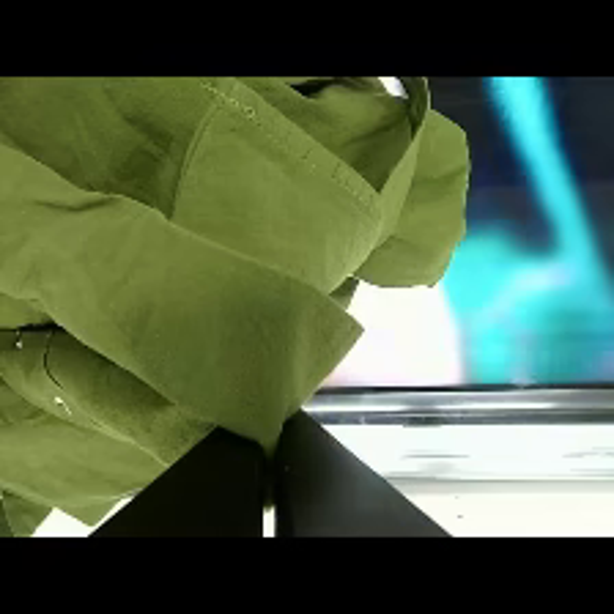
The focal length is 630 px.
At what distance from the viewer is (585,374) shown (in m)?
0.375

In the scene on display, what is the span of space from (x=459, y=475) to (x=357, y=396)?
0.279ft

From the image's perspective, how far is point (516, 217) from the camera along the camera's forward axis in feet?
1.130

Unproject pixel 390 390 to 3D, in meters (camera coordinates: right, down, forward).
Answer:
(0.078, 0.032, 0.395)

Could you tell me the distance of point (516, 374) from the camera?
38.1 centimetres

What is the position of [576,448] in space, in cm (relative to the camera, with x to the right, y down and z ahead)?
(19.3, 6.7, 39.1)

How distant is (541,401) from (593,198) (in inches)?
4.85

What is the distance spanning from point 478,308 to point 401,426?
90 millimetres

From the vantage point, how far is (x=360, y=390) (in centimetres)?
39.8

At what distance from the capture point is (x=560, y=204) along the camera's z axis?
33.9 centimetres

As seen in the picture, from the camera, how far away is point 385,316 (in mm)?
374

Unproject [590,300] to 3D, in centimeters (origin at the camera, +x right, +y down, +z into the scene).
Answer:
(18.4, -2.3, 35.7)

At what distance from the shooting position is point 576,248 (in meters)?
0.347

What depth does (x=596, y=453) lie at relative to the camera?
39.0cm

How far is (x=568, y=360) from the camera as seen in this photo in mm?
373

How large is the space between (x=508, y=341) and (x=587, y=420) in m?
0.072

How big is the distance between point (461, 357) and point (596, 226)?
102mm
